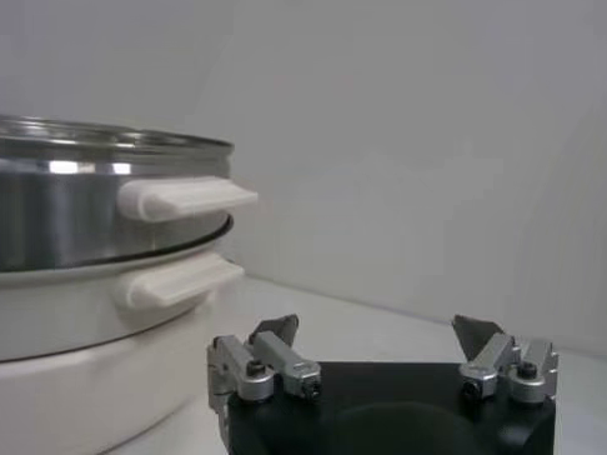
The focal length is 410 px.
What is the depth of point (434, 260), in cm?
57.1
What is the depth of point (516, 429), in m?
0.130
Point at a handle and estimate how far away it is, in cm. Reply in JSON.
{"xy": [155, 200], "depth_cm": 24.3}
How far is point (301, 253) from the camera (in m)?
0.631
